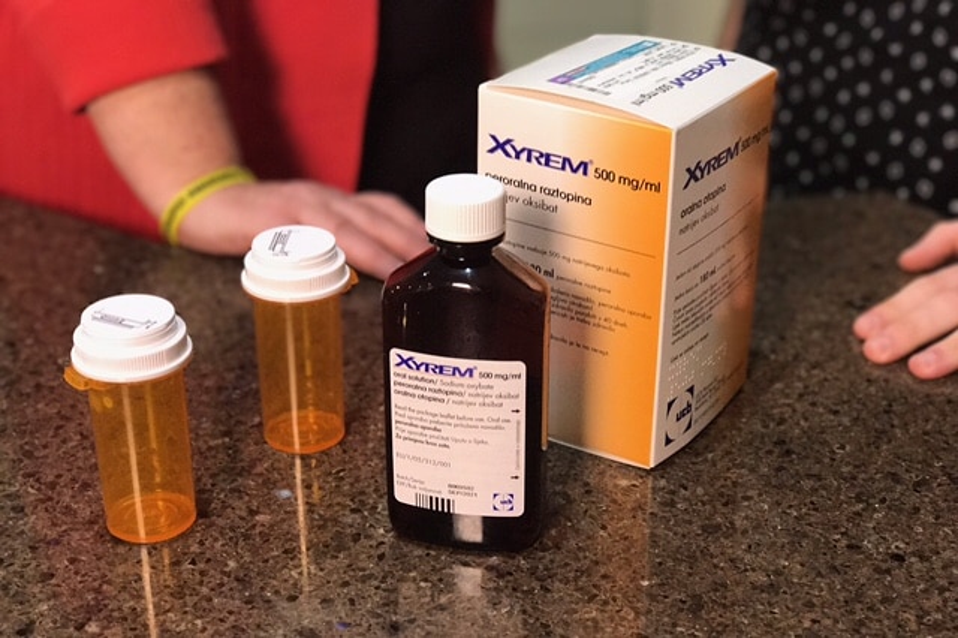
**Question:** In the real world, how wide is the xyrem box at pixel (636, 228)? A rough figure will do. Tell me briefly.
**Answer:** About 97 millimetres.

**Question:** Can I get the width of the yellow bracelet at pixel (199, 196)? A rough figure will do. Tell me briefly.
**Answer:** That'd be about 10 millimetres.

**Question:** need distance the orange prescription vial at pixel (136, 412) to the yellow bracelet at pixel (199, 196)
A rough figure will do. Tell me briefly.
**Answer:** Looks like 229 millimetres.

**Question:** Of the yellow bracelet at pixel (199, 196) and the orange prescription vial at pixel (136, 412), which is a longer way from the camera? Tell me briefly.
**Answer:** Looks like the yellow bracelet.

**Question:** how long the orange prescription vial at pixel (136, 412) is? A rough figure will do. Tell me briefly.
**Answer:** Probably 93 millimetres.

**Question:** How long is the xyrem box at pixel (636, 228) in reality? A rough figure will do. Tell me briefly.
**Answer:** It's 163 millimetres long.

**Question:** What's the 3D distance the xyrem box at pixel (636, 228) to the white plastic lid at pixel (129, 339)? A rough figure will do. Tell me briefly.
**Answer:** Roughly 190 millimetres in a straight line.

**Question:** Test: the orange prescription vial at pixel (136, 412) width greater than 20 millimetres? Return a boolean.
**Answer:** True

